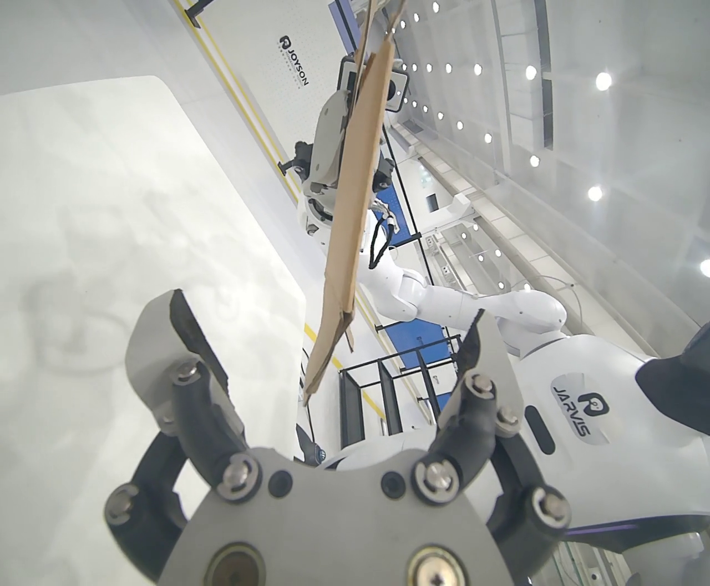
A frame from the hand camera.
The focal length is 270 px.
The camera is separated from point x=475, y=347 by 4 inches.
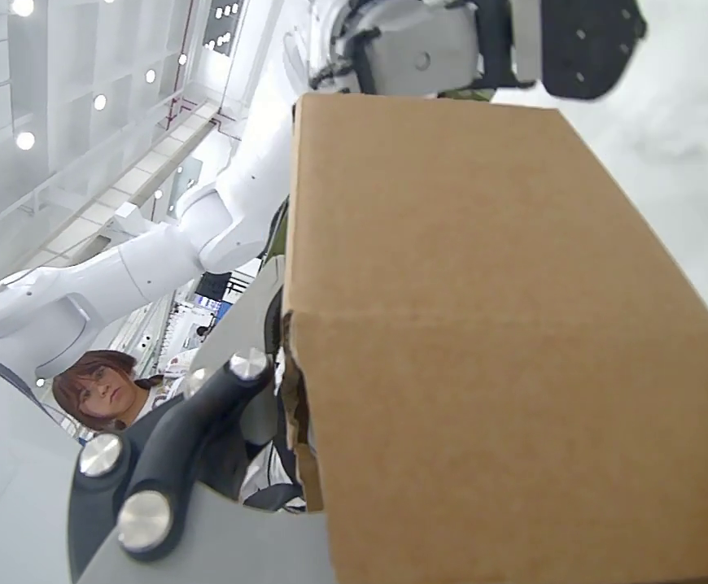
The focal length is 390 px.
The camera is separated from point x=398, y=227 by 3 inches.
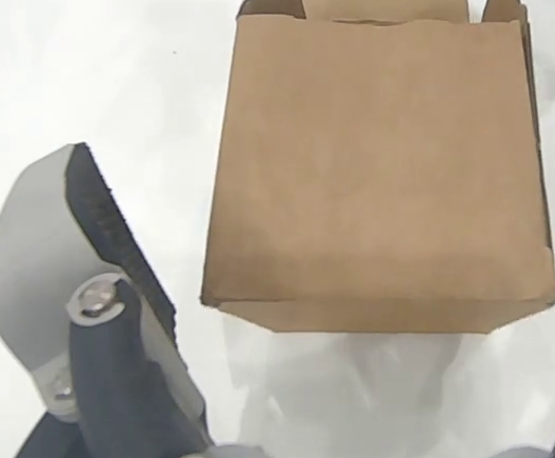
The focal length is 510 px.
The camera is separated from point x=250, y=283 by 5 inches.
